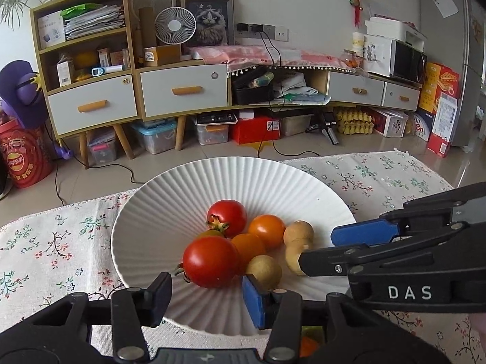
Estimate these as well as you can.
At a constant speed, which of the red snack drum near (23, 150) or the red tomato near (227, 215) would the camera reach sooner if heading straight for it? the red tomato
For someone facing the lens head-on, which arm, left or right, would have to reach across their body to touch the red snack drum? left
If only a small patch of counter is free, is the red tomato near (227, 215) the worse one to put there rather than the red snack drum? no
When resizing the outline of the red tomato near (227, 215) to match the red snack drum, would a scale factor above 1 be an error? no
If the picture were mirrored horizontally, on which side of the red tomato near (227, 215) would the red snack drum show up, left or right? right
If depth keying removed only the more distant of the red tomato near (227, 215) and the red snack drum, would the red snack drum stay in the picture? no
